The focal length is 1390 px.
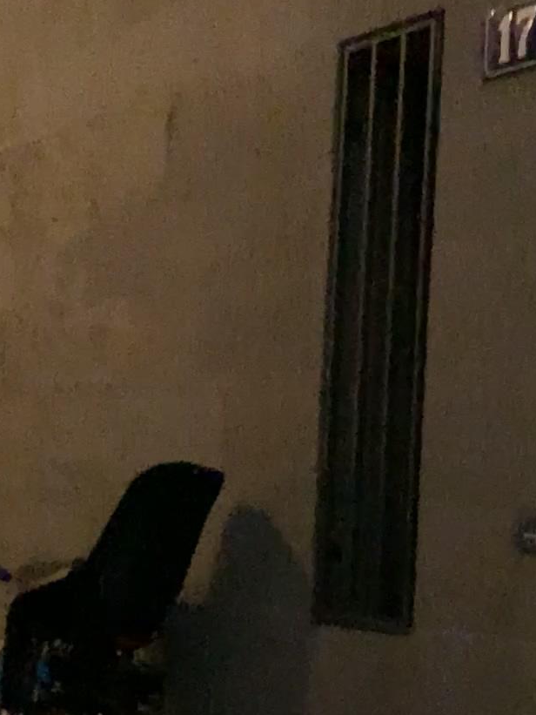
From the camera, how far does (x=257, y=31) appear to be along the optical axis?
147 inches

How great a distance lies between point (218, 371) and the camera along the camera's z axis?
3712 mm

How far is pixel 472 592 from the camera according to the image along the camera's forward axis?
9.59ft

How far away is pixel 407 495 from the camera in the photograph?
3136 millimetres

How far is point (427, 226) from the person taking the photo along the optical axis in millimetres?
3170

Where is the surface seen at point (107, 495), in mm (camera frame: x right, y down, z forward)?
(-474, 406, 4100)

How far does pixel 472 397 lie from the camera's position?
2.97m

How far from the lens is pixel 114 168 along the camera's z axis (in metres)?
4.19

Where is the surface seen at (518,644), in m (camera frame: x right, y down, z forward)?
(0.51, 0.59, 2.80)

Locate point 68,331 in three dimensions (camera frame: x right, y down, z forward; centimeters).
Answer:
(-61, -8, 431)

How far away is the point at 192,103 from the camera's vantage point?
154 inches

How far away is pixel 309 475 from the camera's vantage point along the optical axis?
3.45m
